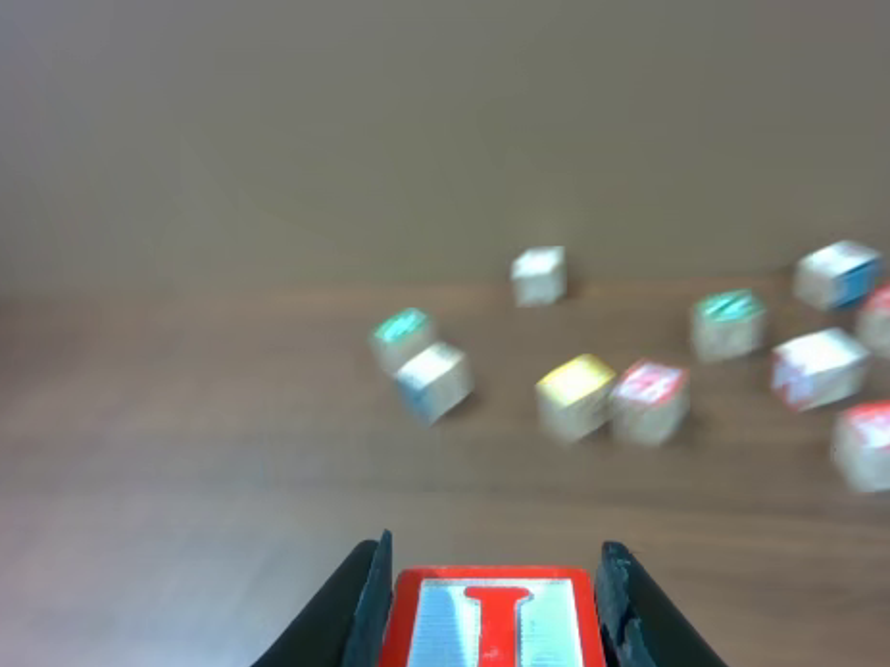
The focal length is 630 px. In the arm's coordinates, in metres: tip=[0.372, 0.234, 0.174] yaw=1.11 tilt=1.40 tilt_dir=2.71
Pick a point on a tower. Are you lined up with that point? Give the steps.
Tower: pixel (491, 633)
Going straight down, the gripper lands at: (498, 573)
Error right in the picture ≈ 0.000 m
Error up in the picture ≈ -0.013 m
Picture right, in the arm's axes = (cos(yaw), sin(yaw)) = (cos(1.11), sin(1.11)) = (0.445, 0.896)
Picture up, in the arm's axes = (-sin(yaw), cos(yaw)) = (-0.896, 0.445)
Move = error right × picture right + error up × picture up = 0.000 × (0.445, 0.896) + (-0.013) × (-0.896, 0.445) = (0.012, -0.006) m
New position = tip + move = (0.372, 0.234) + (0.012, -0.006) = (0.384, 0.228) m
Distance to move = √(0.012² + (-0.006)²) = 0.013 m
Lined up (within 0.02 m)? 0.013 < 0.02, so yes
